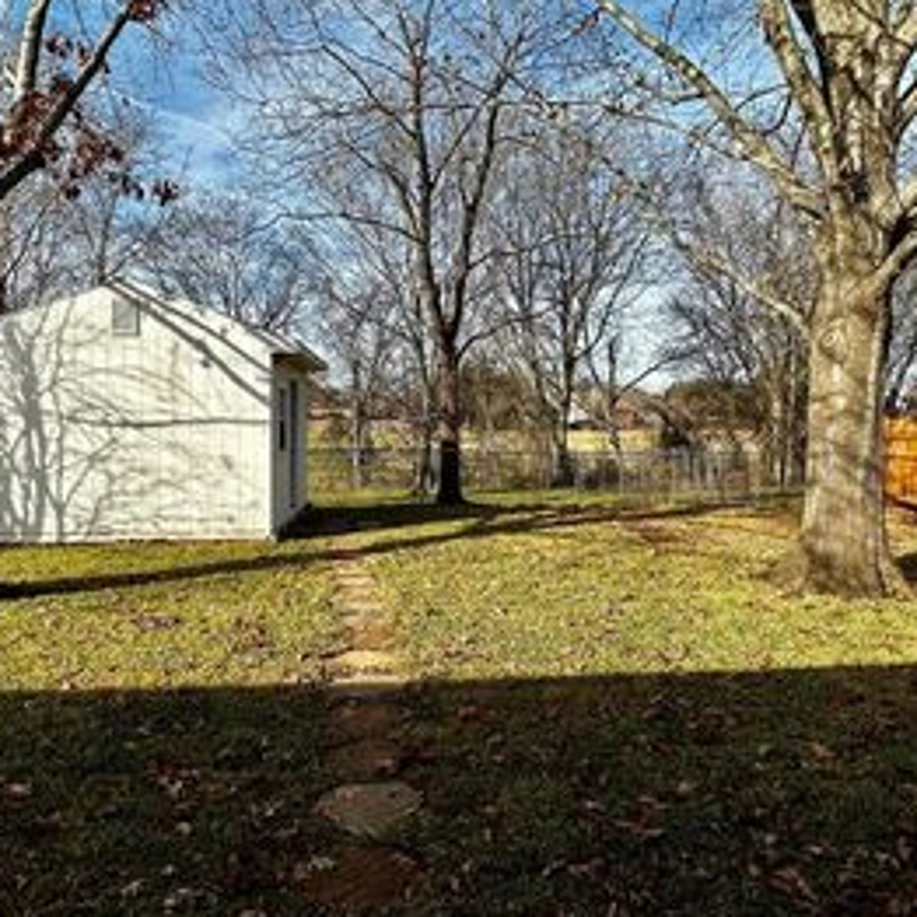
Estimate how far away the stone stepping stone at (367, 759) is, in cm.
379.8
